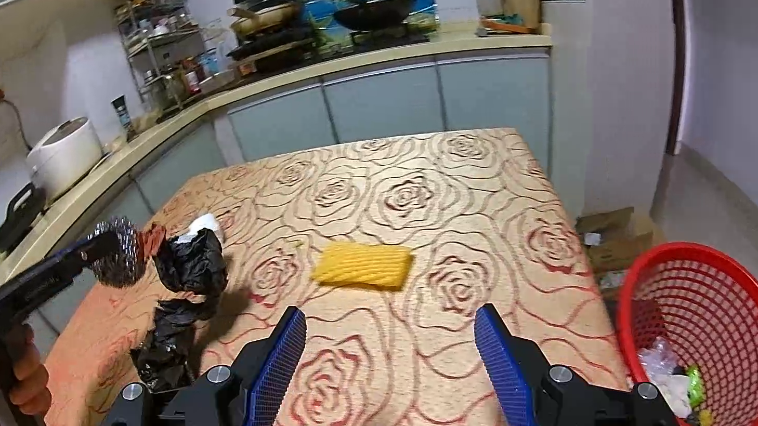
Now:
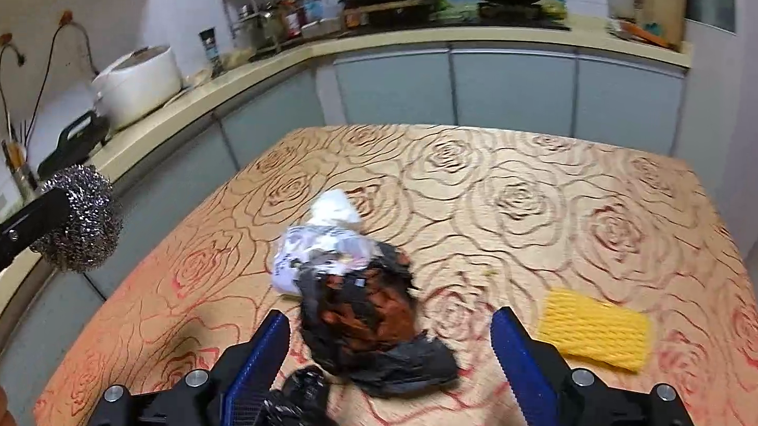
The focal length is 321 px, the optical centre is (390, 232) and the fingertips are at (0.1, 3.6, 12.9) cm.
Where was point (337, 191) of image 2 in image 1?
[209, 216]
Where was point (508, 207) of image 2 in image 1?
[322, 200]
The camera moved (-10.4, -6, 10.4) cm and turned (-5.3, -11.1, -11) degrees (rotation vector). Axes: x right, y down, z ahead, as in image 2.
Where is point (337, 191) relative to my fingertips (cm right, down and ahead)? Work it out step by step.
In image 1: (209, 216)
Lens distortion: too large to triangulate
Depth by eye ≈ 30.3 cm
Right of the camera = (x - centre x) · depth / focal length = (337 - 390) · 30.3 / 321 = -5.0 cm
Down from the camera = (y - centre y) · depth / focal length = (191 - 232) · 30.3 / 321 = -3.9 cm
From the fingertips = (right, down, depth) - fingertips = (-5.0, -3.9, 30.3) - (0.1, 3.6, 12.9) = (-5.1, -7.5, 17.4) cm
Is that point where the fingertips would close? no
